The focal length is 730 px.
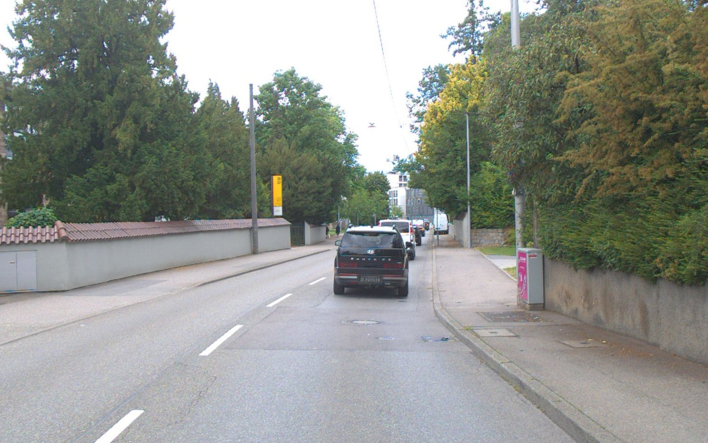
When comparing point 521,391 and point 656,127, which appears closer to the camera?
point 521,391

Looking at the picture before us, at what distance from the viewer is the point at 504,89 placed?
41.1ft

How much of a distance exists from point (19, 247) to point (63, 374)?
12.8 m

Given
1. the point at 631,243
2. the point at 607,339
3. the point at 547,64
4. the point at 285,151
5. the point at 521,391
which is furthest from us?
the point at 285,151

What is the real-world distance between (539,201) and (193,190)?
2039cm

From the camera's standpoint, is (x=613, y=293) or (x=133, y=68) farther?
(x=133, y=68)

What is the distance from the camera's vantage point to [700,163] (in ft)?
25.7

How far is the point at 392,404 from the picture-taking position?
6867 millimetres

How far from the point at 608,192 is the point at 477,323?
3310mm

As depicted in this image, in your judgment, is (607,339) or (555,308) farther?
(555,308)

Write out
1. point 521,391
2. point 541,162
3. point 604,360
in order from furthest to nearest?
point 541,162, point 604,360, point 521,391

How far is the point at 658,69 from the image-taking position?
8.45 metres

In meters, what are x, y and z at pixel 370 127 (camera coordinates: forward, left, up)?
(44.03, -0.98, 5.41)

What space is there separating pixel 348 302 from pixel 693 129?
1013 centimetres

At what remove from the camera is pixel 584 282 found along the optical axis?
38.5 feet

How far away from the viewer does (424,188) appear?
52.6m

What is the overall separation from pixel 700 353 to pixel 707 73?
282 centimetres

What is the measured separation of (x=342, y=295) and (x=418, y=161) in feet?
114

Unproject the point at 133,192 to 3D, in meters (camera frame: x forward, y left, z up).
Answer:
(28.96, 8.76, 1.10)

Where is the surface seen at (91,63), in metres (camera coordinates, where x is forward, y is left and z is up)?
(27.97, 10.03, 5.76)

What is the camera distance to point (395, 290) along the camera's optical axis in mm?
18102

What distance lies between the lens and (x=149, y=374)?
8373 mm

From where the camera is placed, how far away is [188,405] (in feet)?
22.2
